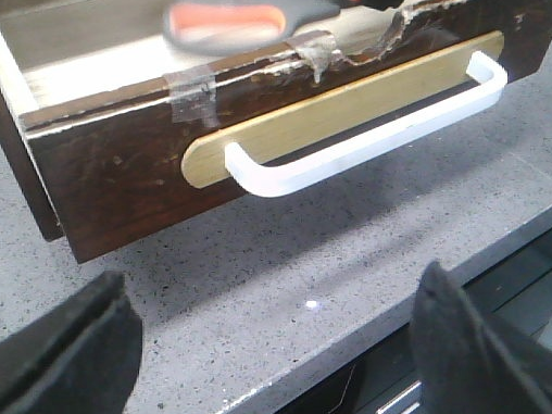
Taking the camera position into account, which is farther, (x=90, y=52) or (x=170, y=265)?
(x=170, y=265)

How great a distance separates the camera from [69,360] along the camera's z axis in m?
0.081

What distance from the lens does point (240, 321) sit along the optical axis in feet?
1.166

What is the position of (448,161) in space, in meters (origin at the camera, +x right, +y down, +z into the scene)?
(0.150, -0.040, 0.464)

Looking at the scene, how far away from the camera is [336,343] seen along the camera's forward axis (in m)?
0.348

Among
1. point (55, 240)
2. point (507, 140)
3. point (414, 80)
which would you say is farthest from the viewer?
point (507, 140)

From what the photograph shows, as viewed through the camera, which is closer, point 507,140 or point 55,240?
point 55,240

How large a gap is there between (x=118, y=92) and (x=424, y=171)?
1.017 feet

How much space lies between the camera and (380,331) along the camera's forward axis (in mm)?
374

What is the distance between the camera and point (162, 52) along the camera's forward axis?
0.353 meters

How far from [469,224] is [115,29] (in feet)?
0.975

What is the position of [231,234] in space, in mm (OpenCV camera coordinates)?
(-34, 21, 408)

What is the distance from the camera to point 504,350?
0.081 metres

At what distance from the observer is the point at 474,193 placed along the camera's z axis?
43.5 cm

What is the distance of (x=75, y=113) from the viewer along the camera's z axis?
202 millimetres

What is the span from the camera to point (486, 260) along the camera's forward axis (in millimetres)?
421

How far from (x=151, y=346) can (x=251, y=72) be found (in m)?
0.199

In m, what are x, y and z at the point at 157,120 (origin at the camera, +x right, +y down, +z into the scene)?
(-0.049, -0.036, 0.218)

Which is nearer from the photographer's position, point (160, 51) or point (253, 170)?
point (253, 170)

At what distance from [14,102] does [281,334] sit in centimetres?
21.3

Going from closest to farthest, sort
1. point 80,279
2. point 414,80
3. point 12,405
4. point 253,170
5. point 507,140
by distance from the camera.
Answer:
point 12,405, point 253,170, point 414,80, point 80,279, point 507,140

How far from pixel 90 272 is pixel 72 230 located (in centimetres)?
16.1
